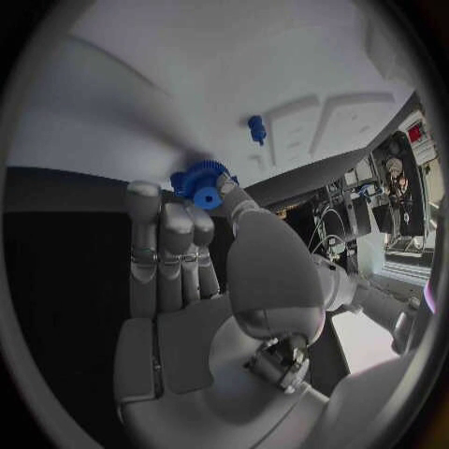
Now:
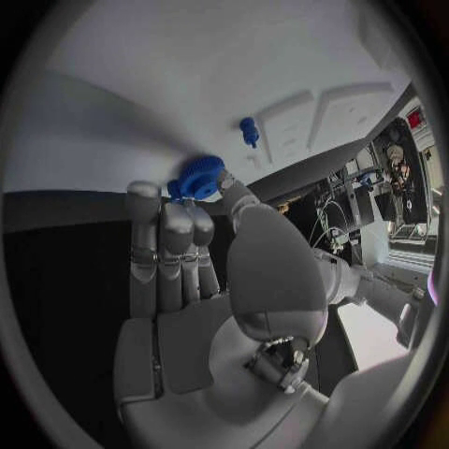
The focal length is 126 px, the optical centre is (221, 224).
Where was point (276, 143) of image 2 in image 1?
[281, 144]
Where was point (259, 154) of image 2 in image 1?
[264, 155]
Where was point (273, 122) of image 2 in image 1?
[280, 122]
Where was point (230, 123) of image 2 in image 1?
[237, 121]
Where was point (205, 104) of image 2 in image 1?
[217, 96]
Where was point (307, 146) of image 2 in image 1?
[310, 151]
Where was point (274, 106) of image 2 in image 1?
[282, 106]
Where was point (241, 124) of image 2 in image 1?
[249, 122]
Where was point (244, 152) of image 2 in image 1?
[250, 150]
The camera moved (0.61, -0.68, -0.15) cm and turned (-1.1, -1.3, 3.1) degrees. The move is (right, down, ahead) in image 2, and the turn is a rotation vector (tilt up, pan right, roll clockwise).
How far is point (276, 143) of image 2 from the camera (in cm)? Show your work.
In image 1: (281, 144)
Lens distortion: too large to triangulate
Depth ≈ 13.0 cm
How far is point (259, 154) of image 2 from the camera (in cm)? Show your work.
In image 1: (264, 155)
Lens distortion: too large to triangulate
Depth ≈ 15.9 cm
